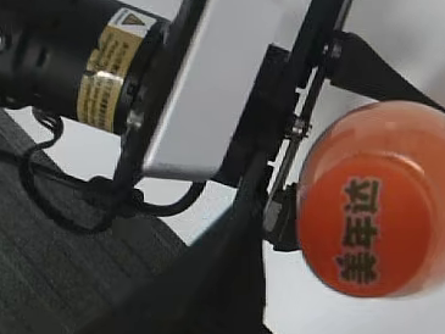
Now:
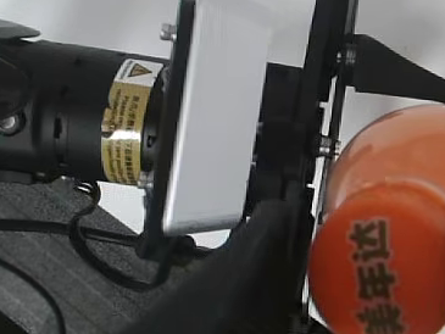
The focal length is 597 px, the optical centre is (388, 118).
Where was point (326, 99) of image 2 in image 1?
[303, 86]
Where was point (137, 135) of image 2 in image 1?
[119, 81]
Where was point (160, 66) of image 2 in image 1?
[154, 21]
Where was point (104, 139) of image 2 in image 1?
[85, 78]
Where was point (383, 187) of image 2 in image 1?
[378, 155]
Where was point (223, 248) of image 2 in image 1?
on the gripper
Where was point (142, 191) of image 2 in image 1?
[88, 143]
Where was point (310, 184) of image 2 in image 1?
[271, 162]
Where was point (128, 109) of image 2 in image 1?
[116, 54]
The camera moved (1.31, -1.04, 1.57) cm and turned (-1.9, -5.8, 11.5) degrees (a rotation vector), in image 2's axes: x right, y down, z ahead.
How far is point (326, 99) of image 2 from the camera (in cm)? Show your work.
Same point in image 1: (303, 86)
Lens distortion: small
Corrected for the turn = (303, 86) rotated by (1.9, 5.8, -11.5) degrees = (357, 78)
Disparity in x = 357 − 326 = 31 px
Pixels from centre = 357 − 388 = -31 px
Depth = (focal length × move right − pixels from centre × move ahead) ÷ disparity = (597 × 1.31 − (-31) × 1.57) ÷ 31 = (782.07 − (-48.67)) ÷ 31 = 830.74 ÷ 31 = 26.8 cm
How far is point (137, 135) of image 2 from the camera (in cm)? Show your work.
Same point in image 1: (119, 81)
Lens distortion: small
Corrected for the turn = (119, 81) rotated by (1.9, 5.8, -11.5) degrees = (184, 110)
Disparity in x = 184 − 137 = 47 px
Pixels from centre = 184 − 388 = -204 px
Depth = (focal length × move right − pixels from centre × move ahead) ÷ disparity = (597 × 1.31 − (-204) × 1.57) ÷ 47 = (782.07 − (-320.28)) ÷ 47 = 1102.35 ÷ 47 = 23.5 cm
